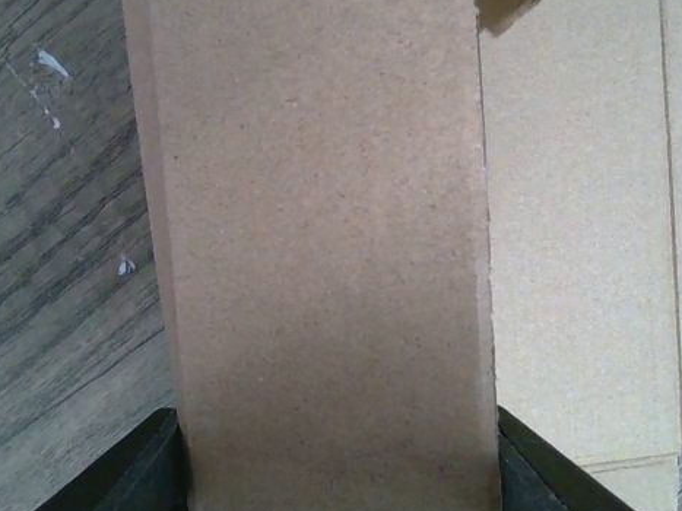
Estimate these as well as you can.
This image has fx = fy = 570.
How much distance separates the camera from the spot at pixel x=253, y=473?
0.080 m
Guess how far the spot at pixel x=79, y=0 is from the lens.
0.163 m
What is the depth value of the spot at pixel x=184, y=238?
0.077 m
